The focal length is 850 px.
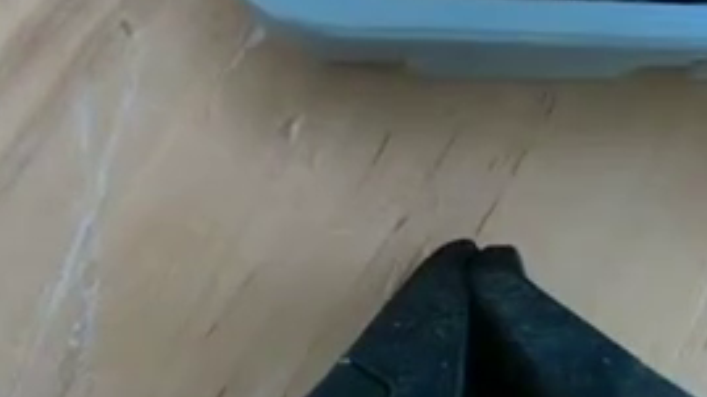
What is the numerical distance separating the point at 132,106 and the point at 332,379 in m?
0.052

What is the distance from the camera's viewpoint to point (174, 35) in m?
0.110

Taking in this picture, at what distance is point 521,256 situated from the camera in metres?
0.114

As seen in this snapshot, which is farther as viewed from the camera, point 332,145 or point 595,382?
point 332,145

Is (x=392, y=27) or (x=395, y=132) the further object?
(x=395, y=132)

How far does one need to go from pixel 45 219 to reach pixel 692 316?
8.6 cm

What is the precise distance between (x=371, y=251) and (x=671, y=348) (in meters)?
0.043

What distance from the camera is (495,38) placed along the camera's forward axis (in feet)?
0.302

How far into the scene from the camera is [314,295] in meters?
0.108

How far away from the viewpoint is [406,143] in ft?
0.372

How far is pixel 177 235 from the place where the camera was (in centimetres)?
10.6

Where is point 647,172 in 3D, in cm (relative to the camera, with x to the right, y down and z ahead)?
(4.1, -0.4, 11.8)

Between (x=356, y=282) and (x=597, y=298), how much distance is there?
3.3 centimetres

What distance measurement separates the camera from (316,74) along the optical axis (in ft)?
0.369

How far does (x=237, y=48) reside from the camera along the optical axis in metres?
0.111

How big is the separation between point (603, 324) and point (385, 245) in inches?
1.24

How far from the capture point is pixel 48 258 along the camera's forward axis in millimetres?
103

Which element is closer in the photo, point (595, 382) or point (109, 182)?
point (595, 382)

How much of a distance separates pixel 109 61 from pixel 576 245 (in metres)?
0.066

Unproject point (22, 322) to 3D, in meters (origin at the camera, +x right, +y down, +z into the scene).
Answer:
(-0.039, 0.015, 0.102)

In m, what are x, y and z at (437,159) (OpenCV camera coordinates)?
(0.011, -0.005, 0.114)
